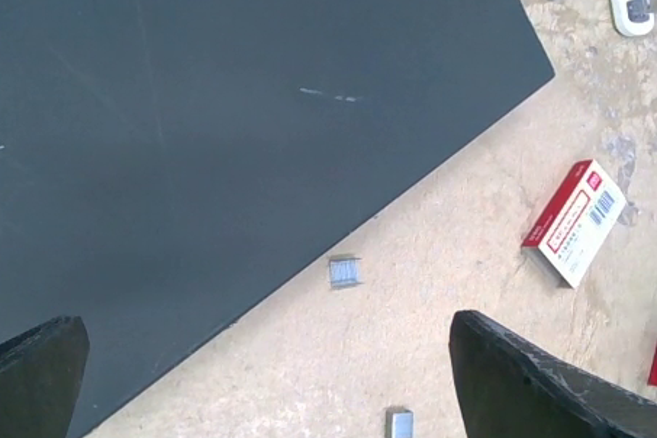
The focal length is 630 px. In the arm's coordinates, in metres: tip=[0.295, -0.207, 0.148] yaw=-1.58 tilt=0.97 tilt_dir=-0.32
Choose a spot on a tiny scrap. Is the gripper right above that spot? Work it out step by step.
Tiny scrap: pixel (344, 264)
Where the gripper would land: (177, 302)
Gap right in the image ~ 0.094 m
Gap up in the image ~ 0.015 m
Image right, in the arm's axes = (cos(yaw), sin(yaw)) = (cos(-1.58), sin(-1.58)) = (-0.009, -1.000)
Image up, in the arm's axes = (-sin(yaw), cos(yaw)) = (1.000, -0.009)
Move = gap right * image right + gap up * image up = 0.094 * (-0.009, -1.000) + 0.015 * (1.000, -0.009) = (0.014, -0.094) m
New position = tip + move = (0.295, -0.207) + (0.014, -0.094) = (0.309, -0.301) m
Distance to move = sqrt(0.014**2 + (-0.094)**2) = 0.095 m
Lined up (within 0.02 m)? 0.095 >= 0.02, so no
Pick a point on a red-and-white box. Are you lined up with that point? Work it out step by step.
Red-and-white box: pixel (566, 235)
Where the gripper would land: (177, 302)
Gap right in the image ~ 0.230 m
Gap up in the image ~ 0.032 m
Image right, in the arm's axes = (cos(yaw), sin(yaw)) = (cos(-1.58), sin(-1.58)) = (-0.009, -1.000)
Image up, in the arm's axes = (-sin(yaw), cos(yaw)) = (1.000, -0.009)
Move = gap right * image right + gap up * image up = 0.230 * (-0.009, -1.000) + 0.032 * (1.000, -0.009) = (0.030, -0.230) m
New position = tip + move = (0.295, -0.207) + (0.030, -0.230) = (0.325, -0.437) m
Distance to move = sqrt(0.030**2 + (-0.230)**2) = 0.232 m
Lined up (within 0.02 m)? 0.232 >= 0.02, so no
